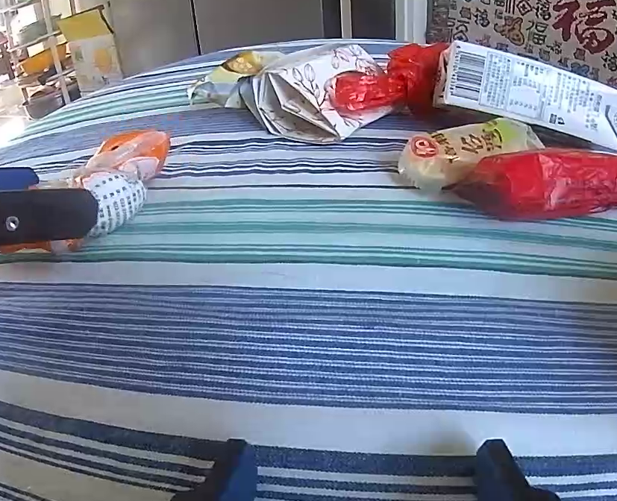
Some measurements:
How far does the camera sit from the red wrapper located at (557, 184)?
18.3 centimetres.
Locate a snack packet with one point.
(460, 147)
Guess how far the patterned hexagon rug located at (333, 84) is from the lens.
I don't see the patterned hexagon rug anywhere in the frame.
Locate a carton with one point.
(535, 95)
